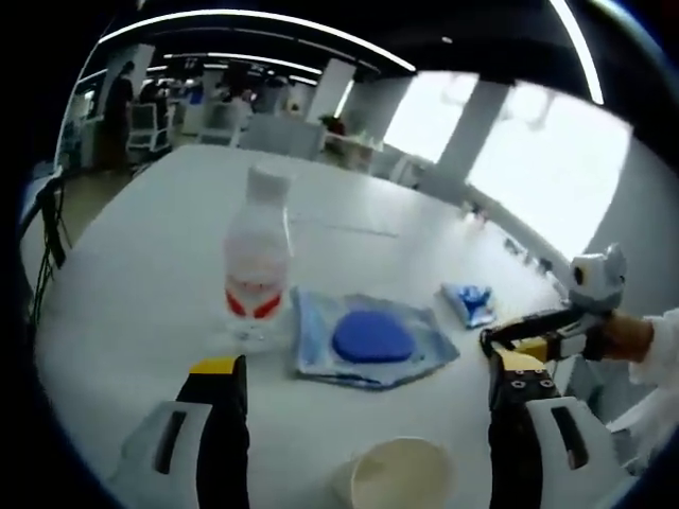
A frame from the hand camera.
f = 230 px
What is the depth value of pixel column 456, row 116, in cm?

260 centimetres

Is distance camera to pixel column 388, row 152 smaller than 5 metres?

Yes

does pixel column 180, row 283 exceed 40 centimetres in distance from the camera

No

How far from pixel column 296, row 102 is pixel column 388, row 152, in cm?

325 centimetres

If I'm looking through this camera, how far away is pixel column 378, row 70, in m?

3.82 metres

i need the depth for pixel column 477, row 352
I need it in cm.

33 centimetres

